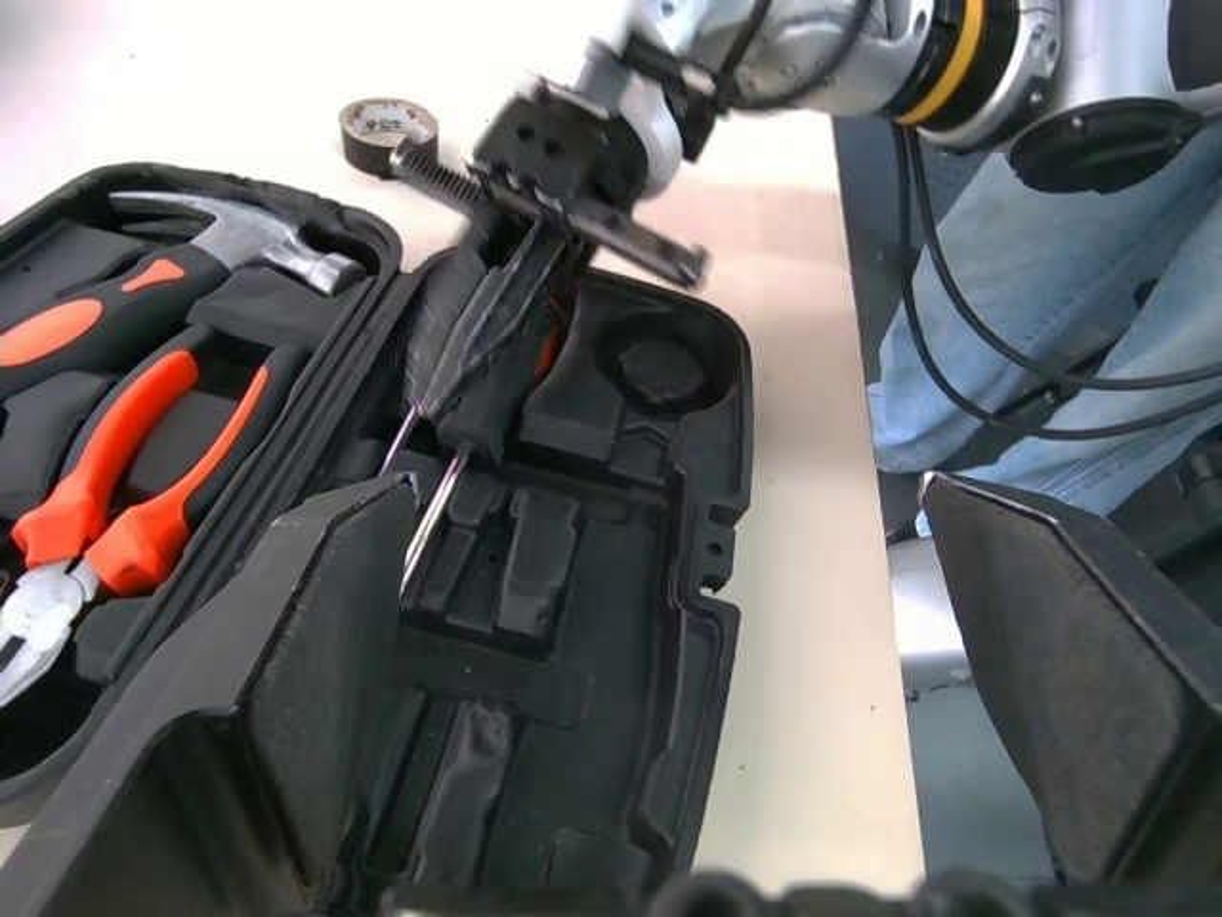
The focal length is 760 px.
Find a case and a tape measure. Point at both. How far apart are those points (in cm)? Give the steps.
Case: pixel (264, 736), depth ≈ 6.1 cm
Tape measure: pixel (375, 125), depth ≈ 39.5 cm
Difference across the image ≈ 22.1 cm
Depth difference = 39.5 − 6.1 = 33.4 cm
Distance = √(difference across the image² + depth difference²) = √(22.1² + 33.4²) = 40.0 cm
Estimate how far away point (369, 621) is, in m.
0.084
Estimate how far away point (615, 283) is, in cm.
31.5
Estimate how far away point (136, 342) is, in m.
0.261
